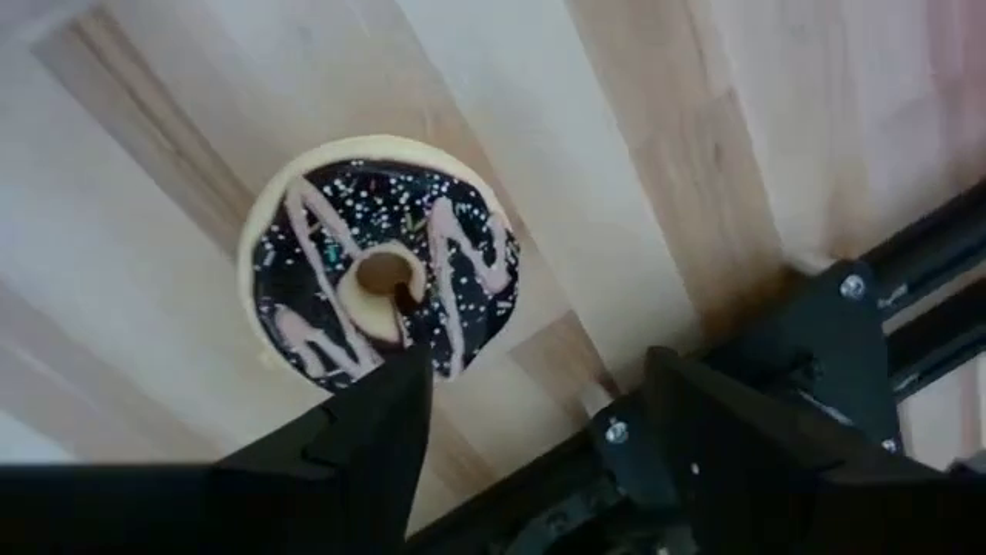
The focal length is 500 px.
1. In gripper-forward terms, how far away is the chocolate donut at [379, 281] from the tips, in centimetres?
4.7 cm
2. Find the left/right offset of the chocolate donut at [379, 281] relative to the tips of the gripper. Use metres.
0.045 m to the left
